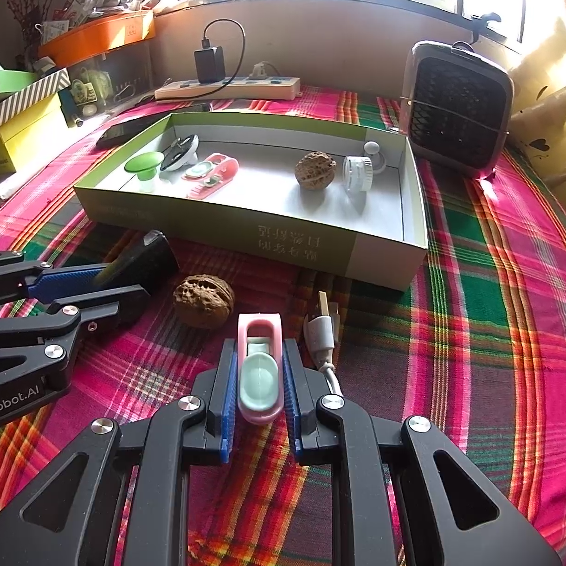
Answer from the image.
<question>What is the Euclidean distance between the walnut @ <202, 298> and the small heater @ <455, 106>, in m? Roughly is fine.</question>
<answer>Approx. 0.28 m</answer>
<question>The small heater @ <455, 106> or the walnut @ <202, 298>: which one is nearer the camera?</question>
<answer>The walnut</answer>
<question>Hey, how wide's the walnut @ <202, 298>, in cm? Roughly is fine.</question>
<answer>Approx. 3 cm</answer>
